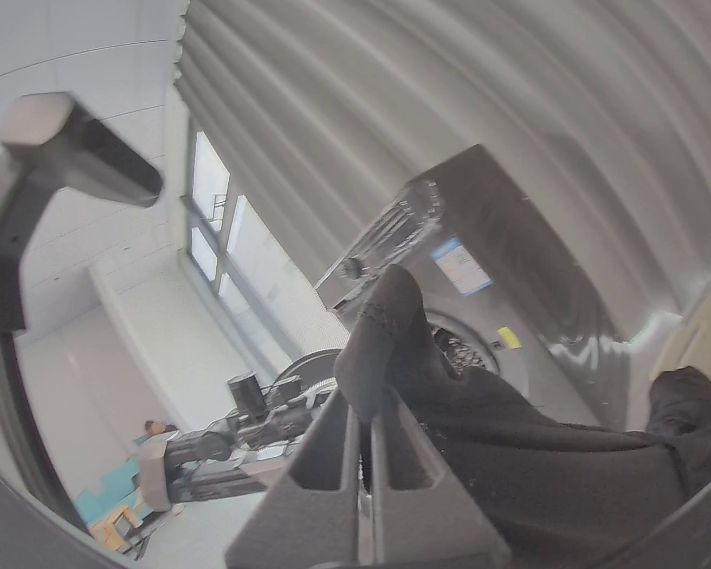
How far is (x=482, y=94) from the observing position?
2.174 feet

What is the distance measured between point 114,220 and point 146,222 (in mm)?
456

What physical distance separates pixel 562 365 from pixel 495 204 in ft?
1.23

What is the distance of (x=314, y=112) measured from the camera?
3.411 ft

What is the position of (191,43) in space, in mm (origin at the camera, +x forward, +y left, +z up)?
(1292, 1140, 1556)

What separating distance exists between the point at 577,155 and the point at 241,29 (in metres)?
1.59

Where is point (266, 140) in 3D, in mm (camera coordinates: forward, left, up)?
(1288, 465, 728)

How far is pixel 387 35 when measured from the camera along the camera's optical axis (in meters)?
0.68

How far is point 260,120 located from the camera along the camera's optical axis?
126.1 cm

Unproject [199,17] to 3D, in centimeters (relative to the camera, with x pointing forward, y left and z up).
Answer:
(113.0, 102.5, 162.1)

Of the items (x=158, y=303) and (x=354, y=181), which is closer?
(x=354, y=181)

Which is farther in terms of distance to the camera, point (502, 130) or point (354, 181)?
point (354, 181)

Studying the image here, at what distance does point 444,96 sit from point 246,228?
229.7 cm

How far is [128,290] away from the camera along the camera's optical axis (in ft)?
11.96

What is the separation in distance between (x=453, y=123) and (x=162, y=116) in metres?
2.51

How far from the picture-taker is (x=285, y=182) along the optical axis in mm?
1323

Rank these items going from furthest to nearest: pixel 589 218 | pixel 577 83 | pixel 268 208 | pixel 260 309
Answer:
pixel 260 309, pixel 268 208, pixel 589 218, pixel 577 83

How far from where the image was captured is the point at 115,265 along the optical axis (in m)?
3.05

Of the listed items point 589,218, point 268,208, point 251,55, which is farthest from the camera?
point 268,208

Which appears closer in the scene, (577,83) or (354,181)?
(577,83)

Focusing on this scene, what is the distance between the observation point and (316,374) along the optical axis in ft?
2.63

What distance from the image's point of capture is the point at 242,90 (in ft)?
3.88

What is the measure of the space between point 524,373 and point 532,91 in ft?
2.23
